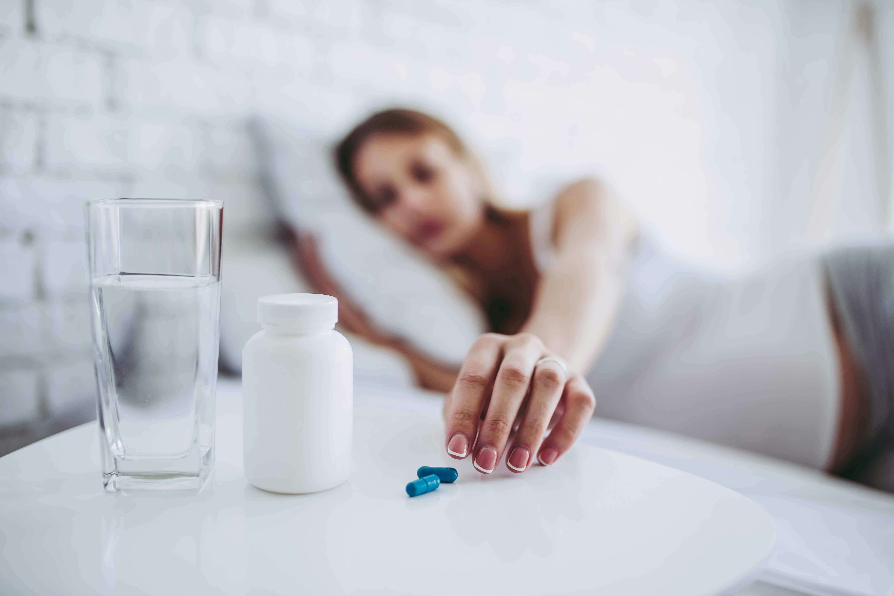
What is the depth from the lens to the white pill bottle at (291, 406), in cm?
38.5
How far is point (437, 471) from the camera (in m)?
0.434
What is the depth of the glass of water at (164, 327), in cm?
38.9
